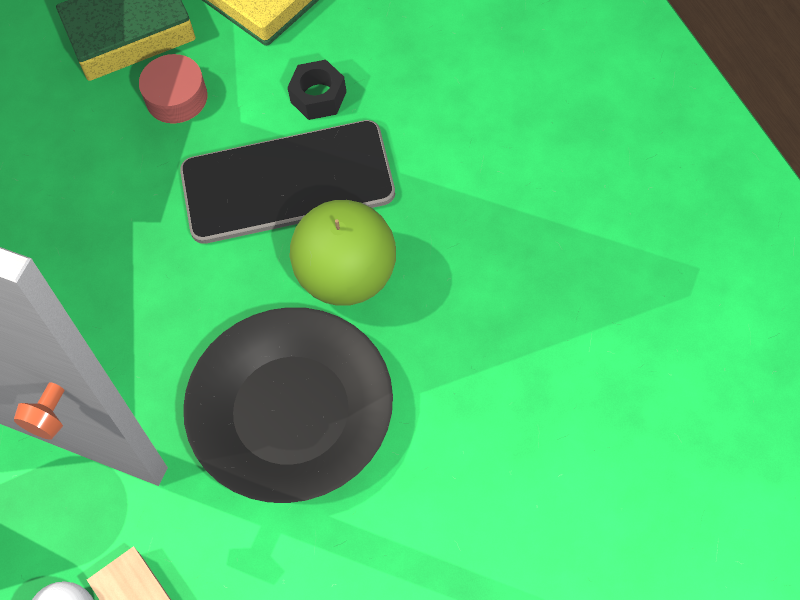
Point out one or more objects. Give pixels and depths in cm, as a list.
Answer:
- nut (312, 78): 100.9 cm
- sponge (122, 31): 101.3 cm

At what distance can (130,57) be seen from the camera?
1.027 m

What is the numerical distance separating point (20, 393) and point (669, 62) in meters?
0.546

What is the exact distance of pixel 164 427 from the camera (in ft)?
2.937

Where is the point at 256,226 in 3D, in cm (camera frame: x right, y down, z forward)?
(-10.5, -5.4, 95.4)

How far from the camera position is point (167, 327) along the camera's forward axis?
930mm

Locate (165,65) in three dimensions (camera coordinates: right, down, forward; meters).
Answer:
(-0.182, -0.182, 1.006)

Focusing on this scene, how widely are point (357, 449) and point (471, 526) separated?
0.091m

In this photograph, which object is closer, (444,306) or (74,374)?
(74,374)

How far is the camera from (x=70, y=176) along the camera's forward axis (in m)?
0.992

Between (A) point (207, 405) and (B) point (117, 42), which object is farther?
(B) point (117, 42)

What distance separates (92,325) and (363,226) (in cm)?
21.4

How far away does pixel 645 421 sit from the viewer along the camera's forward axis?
2.878 ft

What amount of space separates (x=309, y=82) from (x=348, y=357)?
240 millimetres

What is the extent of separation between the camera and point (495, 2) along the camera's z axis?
104.4 cm

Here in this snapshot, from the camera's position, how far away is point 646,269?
0.928 metres

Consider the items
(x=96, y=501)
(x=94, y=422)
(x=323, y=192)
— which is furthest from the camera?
(x=323, y=192)

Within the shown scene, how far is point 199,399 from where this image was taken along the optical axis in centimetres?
88.7
